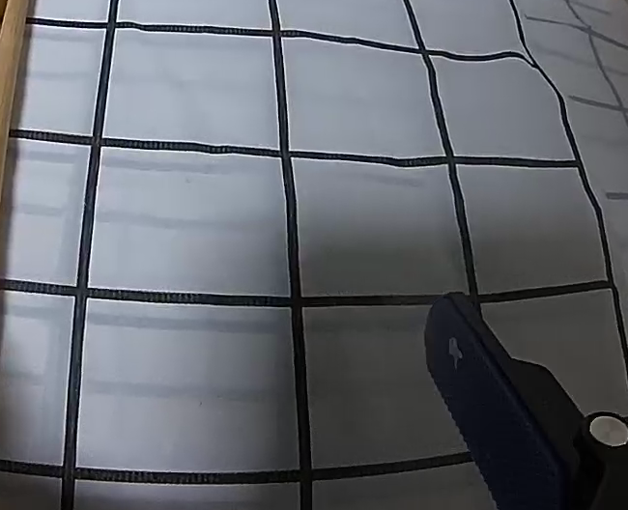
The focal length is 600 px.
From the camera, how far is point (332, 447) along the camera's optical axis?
12.3 centimetres

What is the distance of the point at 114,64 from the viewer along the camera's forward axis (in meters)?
0.144

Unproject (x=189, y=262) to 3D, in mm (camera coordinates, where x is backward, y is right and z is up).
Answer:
(-130, -27, -2)

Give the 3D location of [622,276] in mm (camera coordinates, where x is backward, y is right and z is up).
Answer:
(-161, 92, -10)

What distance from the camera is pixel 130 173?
5.26 inches

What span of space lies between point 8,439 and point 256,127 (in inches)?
3.76

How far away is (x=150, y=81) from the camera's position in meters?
0.145

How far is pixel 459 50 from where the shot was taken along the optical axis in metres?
0.179

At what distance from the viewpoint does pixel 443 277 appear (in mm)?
147

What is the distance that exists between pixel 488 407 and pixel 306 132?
0.088m

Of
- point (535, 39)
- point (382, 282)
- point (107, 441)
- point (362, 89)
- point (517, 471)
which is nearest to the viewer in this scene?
point (517, 471)

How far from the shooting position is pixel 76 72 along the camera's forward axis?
14.0 cm

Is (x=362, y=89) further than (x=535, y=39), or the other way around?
(x=535, y=39)

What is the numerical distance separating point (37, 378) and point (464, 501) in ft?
0.316

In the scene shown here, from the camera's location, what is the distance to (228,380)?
0.402 feet

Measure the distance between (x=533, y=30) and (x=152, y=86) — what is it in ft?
0.472

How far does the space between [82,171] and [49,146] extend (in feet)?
0.035

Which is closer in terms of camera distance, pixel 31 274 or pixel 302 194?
pixel 31 274

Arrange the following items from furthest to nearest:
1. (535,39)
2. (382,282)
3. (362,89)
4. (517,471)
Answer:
(535,39), (362,89), (382,282), (517,471)

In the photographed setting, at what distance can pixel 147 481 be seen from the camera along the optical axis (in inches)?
4.29

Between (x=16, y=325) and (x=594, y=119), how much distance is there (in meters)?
0.192

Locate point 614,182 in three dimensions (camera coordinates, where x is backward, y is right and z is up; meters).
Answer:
(-0.183, 0.103, 0.020)
